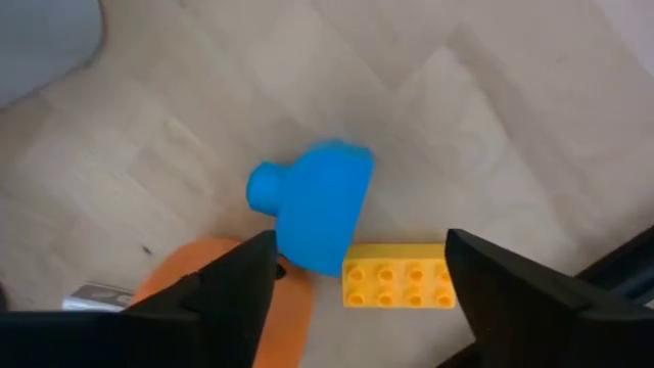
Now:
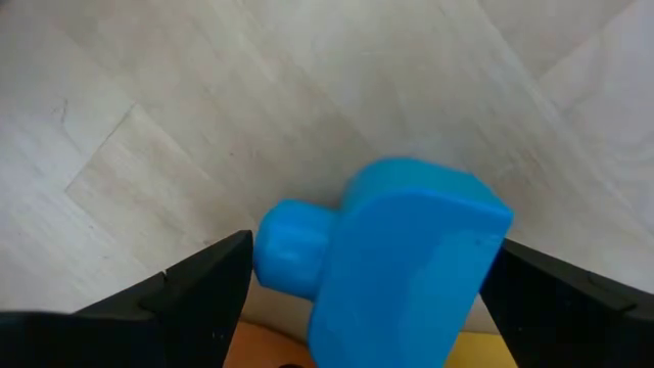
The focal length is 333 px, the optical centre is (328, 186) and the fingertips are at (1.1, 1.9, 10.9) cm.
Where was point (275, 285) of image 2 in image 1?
[257, 209]
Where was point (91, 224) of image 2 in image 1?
[142, 190]
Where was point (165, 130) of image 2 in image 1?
[189, 129]
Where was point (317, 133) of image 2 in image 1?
[279, 126]
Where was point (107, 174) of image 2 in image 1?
[154, 158]
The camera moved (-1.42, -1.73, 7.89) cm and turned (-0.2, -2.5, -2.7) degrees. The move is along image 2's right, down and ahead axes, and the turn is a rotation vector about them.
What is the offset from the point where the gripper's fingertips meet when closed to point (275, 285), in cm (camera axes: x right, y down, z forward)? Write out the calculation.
In image 1: (257, 209)
Lens distortion: small
With the camera's turn undone = (257, 209) rotated by (0.2, 2.5, 2.7) degrees = (271, 205)
Parallax in y = 205 - 285 = -80 px
Pixels from centre = 205 - 186 = 19 px
Depth = (focal length · move down - pixels from centre · move ahead) / parallax = (333 · (-1.73) - 19 · 7.89) / (-80) = (-576.09 - 149.91) / (-80) = -726 / (-80) = 9.1 cm
Right of the camera = (x - centre x) · depth / focal length = (275 - 328) · 9.1 / 333 = -1.4 cm
Down from the camera = (y - centre y) · depth / focal length = (285 - 186) · 9.1 / 333 = 2.7 cm
From the fingertips = (right, down, depth) - fingertips = (-1.4, 2.7, 9.1) - (1.1, 1.9, 10.9) = (-2.5, 0.8, -1.8) cm
If I closed now, would that point be between the fingertips? maybe
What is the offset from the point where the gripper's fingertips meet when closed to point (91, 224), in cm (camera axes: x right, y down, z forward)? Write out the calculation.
In image 1: (142, 190)
Lens distortion: small
With the camera's turn undone = (142, 190) rotated by (0.2, 2.5, 2.7) degrees = (161, 181)
Parallax in x = 161 - 91 = 70 px
Pixels from centre = 161 - 328 = -167 px
Depth = (focal length · move right - pixels from centre · move ahead) / parallax = (333 · (-1.42) - (-167) · 7.89) / 70 = (-472.86 - (-1317.63)) / 70 = 844.77 / 70 = 12.1 cm
Right of the camera = (x - centre x) · depth / focal length = (91 - 328) · 12.1 / 333 = -8.6 cm
Down from the camera = (y - centre y) · depth / focal length = (224 - 186) · 12.1 / 333 = 1.4 cm
From the fingertips = (right, down, depth) - fingertips = (-8.6, 1.4, 12.1) - (1.1, 1.9, 10.9) = (-9.7, -0.5, 1.2) cm
If I closed now, would that point be between the fingertips? no
